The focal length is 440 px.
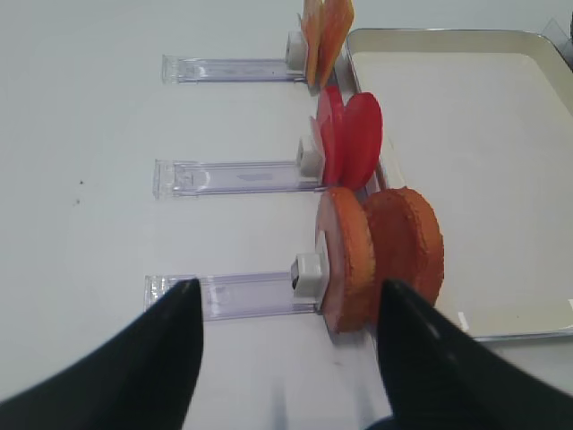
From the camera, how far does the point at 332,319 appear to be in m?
0.285

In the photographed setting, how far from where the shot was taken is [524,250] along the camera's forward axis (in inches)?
14.86

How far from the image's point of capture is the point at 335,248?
273 mm

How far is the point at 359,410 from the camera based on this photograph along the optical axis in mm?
295

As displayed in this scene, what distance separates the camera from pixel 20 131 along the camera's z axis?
1.352ft

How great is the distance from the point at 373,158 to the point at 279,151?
11.1 cm

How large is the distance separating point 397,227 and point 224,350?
14.8 cm

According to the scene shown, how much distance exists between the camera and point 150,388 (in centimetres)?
8.1

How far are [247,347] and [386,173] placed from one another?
20.1 centimetres

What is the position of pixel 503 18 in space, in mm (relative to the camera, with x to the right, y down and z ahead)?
(284, -232, 581)

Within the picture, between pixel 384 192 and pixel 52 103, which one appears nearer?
pixel 384 192

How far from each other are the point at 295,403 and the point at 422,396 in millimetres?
230

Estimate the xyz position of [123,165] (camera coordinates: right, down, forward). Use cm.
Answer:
(-14.8, -2.7, 39.8)

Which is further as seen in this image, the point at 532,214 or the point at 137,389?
the point at 532,214

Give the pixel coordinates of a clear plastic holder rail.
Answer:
(241, 296)

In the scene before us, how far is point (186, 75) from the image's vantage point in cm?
47.6

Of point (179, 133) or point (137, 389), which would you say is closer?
point (137, 389)

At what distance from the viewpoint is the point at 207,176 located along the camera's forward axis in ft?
1.305
